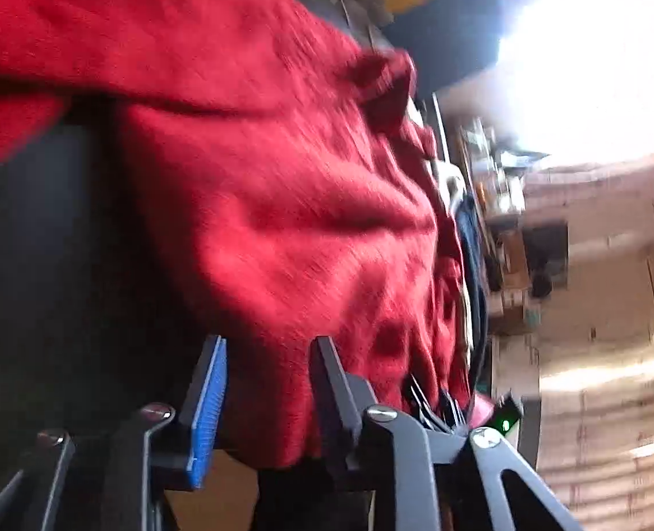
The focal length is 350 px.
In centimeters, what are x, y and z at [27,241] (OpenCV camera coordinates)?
(-10.9, -0.8, 9.7)

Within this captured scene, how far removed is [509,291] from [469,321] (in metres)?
2.091

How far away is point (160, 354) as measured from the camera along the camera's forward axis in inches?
5.70

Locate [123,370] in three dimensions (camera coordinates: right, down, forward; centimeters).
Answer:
(-8.4, 4.6, 12.8)

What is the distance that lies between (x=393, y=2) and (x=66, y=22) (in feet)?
3.463

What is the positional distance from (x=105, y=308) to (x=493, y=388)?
3255 millimetres

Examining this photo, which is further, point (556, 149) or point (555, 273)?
point (555, 273)

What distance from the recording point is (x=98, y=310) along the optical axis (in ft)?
0.398

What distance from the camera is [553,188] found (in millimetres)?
1704

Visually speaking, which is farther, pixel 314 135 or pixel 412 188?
pixel 412 188

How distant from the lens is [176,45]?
0.145 m

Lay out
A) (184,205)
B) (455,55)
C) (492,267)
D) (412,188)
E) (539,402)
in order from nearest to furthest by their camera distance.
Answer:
(184,205) < (412,188) < (455,55) < (492,267) < (539,402)

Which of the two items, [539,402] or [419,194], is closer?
[419,194]

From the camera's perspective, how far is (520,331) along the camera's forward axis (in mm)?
2886

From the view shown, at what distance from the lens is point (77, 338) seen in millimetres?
111

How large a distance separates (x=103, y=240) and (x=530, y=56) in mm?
1712

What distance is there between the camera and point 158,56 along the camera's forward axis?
13.4 cm

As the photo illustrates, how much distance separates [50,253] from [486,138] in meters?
1.834

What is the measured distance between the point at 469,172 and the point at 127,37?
1.572 m

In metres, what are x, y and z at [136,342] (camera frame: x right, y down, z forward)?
(-0.081, 0.034, 0.135)

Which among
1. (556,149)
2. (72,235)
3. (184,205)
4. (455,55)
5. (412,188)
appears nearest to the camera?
(72,235)

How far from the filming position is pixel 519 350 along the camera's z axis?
9.272 feet

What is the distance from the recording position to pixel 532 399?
259.5 centimetres
